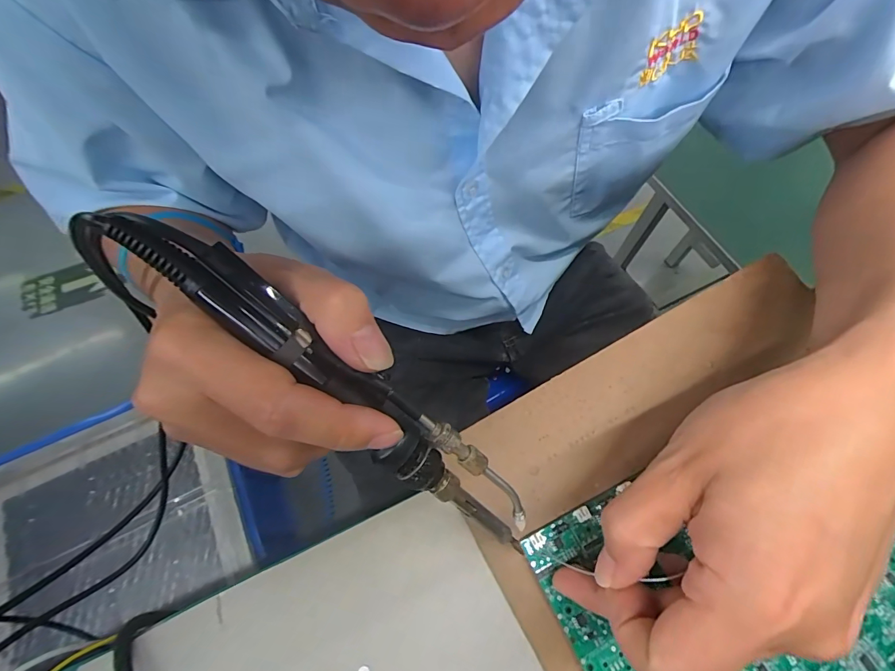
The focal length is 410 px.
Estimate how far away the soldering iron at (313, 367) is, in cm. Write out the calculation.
Edges: (69, 224), (519, 496)
Actual size across the line of sight ≈ 21.9 cm
Size in pixels = √((519 - 69)² + (496 - 224)²) = 526 px
Distance from the camera = focal length × actual size / size in pixels = 410 × 21.9 / 526 = 17.1 cm
